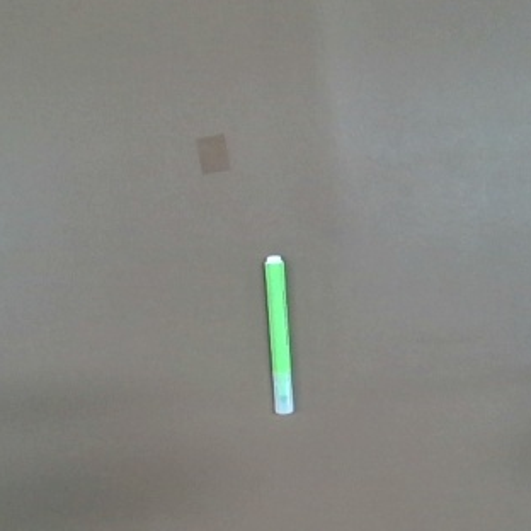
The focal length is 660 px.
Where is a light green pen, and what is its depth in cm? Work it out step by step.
Location: (273, 266)
Edges: (274, 255), (284, 413)
Apparent size = sqrt((284 - 274)^2 + (413 - 255)^2) = 158 px
Physical size ≈ 13.4 cm
Distance = focal length * physical size / apparent size = 660 * 13.4 / 158 = 56.0 cm
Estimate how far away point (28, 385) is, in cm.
56.9
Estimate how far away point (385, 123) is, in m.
0.539
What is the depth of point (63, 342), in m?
0.565
